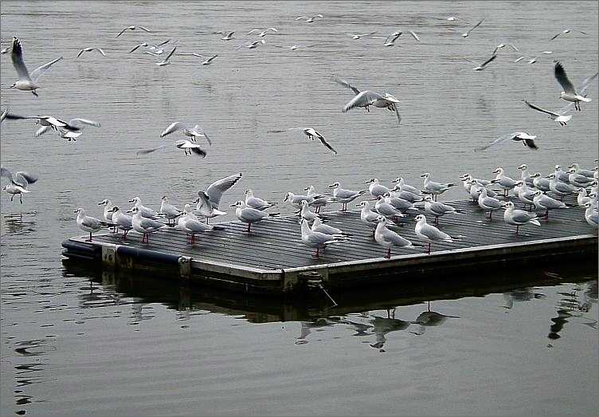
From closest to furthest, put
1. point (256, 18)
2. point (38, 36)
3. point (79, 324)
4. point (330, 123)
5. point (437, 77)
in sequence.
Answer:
point (79, 324) < point (330, 123) < point (437, 77) < point (38, 36) < point (256, 18)

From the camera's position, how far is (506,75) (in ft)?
129

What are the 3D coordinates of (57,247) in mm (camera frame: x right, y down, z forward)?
(-3202, 517, 16078)

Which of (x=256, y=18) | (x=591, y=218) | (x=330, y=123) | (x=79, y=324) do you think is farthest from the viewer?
(x=256, y=18)

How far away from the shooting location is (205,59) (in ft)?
134

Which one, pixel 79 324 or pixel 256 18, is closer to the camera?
pixel 79 324

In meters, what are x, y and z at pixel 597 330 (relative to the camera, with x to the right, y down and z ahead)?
(3.19, 1.30, 12.98)

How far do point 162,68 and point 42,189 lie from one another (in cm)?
1883

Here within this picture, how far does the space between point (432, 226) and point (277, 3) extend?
57.1 meters

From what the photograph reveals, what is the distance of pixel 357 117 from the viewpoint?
1208 inches

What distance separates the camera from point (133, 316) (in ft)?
43.0

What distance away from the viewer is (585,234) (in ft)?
50.6

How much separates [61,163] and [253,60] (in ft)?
62.5

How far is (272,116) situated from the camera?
29.8 metres

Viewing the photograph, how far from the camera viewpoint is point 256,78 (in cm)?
3666

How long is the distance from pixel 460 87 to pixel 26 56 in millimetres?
13527

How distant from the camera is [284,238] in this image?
49.2 ft

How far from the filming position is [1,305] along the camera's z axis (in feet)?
43.9

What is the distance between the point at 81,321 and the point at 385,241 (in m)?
3.65

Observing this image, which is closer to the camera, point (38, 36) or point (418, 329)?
point (418, 329)

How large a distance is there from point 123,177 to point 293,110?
9502 mm

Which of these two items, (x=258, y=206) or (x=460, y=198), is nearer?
(x=258, y=206)

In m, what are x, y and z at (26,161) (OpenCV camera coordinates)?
(-5.26, -0.91, 23.41)
